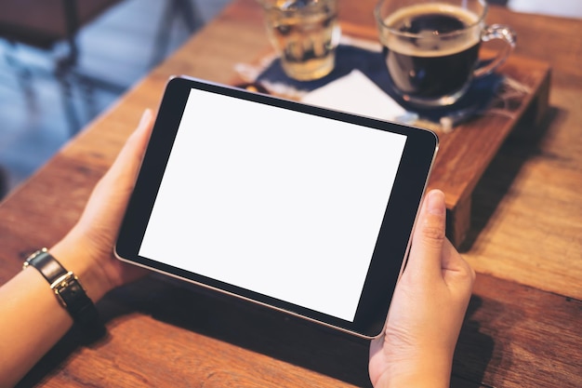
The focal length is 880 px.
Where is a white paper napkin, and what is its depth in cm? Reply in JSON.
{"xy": [356, 98], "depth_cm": 78.7}
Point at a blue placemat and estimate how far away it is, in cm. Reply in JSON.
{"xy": [380, 78], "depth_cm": 81.9}
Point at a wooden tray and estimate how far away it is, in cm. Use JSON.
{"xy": [478, 133], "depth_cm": 75.2}
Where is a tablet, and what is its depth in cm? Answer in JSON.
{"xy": [277, 203], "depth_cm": 66.4}
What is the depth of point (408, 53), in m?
0.74
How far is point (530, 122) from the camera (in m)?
0.80
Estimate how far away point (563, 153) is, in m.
0.78
